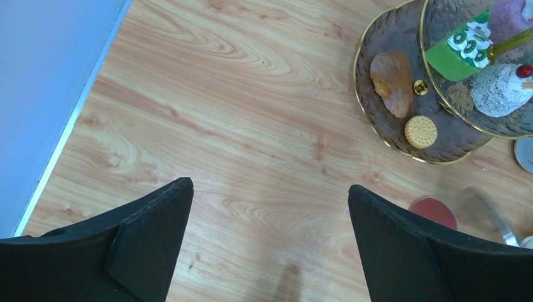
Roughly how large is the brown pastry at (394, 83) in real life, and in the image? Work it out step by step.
True size ≈ 9.3 cm
Edge pixels: (383, 53), (406, 113)
Apparent size = √((406 − 383)² + (113 − 53)²) = 64 px
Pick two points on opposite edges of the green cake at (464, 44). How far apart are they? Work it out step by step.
True size ≈ 4.6 cm
Edge pixels: (455, 30), (481, 68)
Apparent size = √((481 − 455)² + (68 − 30)²) = 46 px
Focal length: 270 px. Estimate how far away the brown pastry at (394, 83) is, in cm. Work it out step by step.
Depth = focal length × true size / apparent size = 270 × 9.3 / 64 = 39.2 cm
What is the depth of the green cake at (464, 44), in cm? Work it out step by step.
Depth = focal length × true size / apparent size = 270 × 4.6 / 46 = 27.0 cm
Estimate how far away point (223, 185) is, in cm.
37.1
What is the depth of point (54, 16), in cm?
30.3
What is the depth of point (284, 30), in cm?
39.8
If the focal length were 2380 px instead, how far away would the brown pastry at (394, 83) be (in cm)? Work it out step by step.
Depth = focal length × true size / apparent size = 2380 × 9.3 / 64 = 345.8 cm
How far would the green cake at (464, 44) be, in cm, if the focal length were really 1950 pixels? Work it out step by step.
Depth = focal length × true size / apparent size = 1950 × 4.6 / 46 = 195.0 cm
